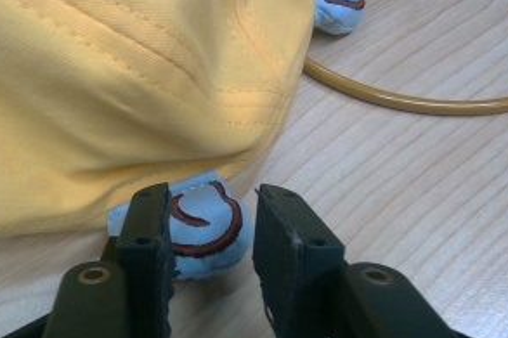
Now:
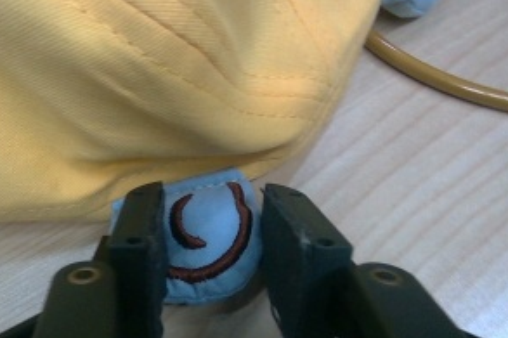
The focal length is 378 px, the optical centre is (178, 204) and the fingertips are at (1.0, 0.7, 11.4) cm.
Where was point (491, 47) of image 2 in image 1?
[386, 58]
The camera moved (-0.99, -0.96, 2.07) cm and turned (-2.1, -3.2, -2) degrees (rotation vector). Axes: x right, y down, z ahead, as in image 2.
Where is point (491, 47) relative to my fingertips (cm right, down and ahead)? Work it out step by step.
Same point in image 1: (386, 58)
Lens distortion: small
Corrected for the turn = (386, 58) rotated by (2.1, 3.2, 2) degrees = (423, 45)
Disparity in x = 423 − 491 = -68 px
Pixels from centre = 423 − 178 = 245 px
Depth = (focal length × move right − pixels from centre × move ahead) / disparity = (378 × (-0.99) − 245 × 2.07) / (-68) = (-374.22 − 507.15) / (-68) = -881.37 / (-68) = 13.0 cm
Right of the camera ≈ 10.9 cm
Down from the camera ≈ -5.5 cm
From the fingertips = (right, down, depth) − fingertips = (10.9, -5.5, 13.0) − (1.0, 0.7, 11.4) = (9.9, -6.2, 1.6) cm
Between the fingers? no
